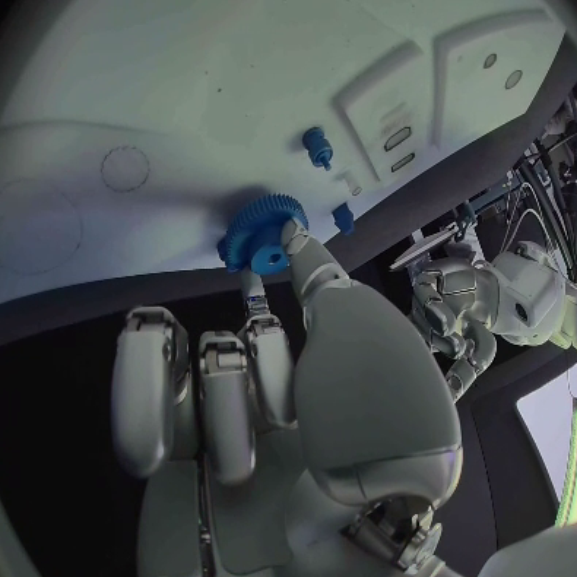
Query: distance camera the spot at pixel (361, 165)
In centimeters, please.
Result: around 15.2 cm
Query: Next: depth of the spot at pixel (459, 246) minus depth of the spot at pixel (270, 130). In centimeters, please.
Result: around 114.3 cm
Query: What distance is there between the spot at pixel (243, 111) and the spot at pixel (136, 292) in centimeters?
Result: around 18.1 cm
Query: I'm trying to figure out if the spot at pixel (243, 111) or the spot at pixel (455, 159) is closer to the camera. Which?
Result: the spot at pixel (243, 111)
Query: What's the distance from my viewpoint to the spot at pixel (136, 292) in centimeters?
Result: around 17.4 cm
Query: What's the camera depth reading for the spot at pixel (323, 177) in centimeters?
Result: around 15.0 cm
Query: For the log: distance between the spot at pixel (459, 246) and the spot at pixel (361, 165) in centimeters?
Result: around 173.5 cm
